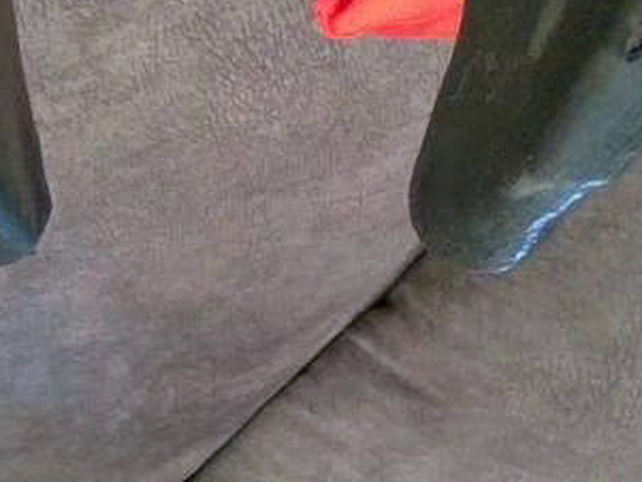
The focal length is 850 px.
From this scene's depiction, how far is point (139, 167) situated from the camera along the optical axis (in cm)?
33.7

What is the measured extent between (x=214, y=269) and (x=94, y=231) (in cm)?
6.8

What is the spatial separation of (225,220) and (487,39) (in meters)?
0.299

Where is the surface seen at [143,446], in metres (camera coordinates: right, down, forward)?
(-0.121, 0.142, 0.559)

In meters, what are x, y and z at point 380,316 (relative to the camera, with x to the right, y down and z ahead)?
(0.033, 0.044, 0.482)

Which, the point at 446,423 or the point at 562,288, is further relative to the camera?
the point at 446,423

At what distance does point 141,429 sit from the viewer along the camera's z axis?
53.0cm

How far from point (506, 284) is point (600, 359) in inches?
2.11

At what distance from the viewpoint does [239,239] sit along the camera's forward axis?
0.392 metres

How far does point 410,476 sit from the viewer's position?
503 mm

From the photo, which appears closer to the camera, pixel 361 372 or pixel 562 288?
pixel 562 288

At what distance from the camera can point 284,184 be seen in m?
0.372

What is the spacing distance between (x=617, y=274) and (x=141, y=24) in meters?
0.227

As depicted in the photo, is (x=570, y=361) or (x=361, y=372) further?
(x=361, y=372)

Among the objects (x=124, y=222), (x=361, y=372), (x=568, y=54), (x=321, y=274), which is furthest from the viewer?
(x=361, y=372)

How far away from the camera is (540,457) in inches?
17.65

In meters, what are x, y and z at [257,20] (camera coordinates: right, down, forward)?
(-0.024, -0.082, 0.314)

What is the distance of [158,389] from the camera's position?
1.588 ft

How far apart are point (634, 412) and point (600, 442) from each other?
0.094 ft

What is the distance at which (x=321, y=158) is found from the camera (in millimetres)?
369

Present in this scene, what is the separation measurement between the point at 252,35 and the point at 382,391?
9.64 inches

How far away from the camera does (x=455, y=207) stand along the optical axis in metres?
0.097

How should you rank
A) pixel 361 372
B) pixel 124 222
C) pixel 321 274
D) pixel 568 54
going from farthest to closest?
pixel 361 372, pixel 321 274, pixel 124 222, pixel 568 54
